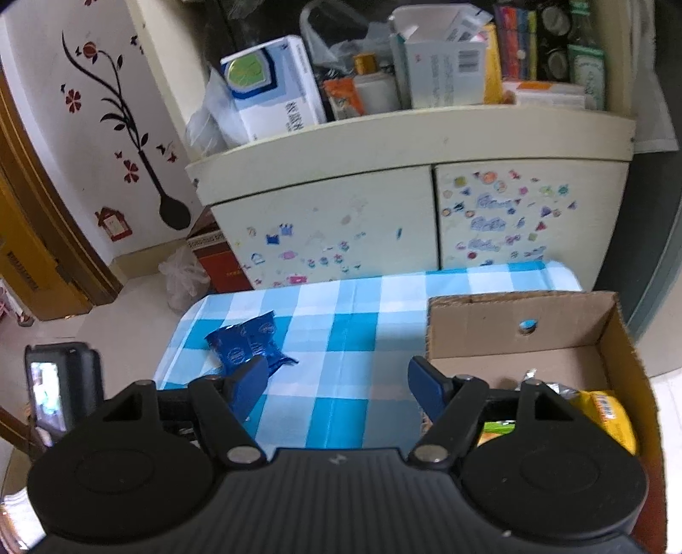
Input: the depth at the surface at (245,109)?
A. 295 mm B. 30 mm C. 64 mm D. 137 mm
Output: A.
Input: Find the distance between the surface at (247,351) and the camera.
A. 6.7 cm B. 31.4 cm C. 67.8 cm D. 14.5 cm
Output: B.
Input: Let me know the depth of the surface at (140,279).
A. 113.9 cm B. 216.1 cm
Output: A.
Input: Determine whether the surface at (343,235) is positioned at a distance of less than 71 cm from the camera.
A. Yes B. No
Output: A.
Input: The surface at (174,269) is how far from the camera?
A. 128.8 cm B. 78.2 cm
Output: B.
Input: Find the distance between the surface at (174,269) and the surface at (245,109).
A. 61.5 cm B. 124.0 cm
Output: A.
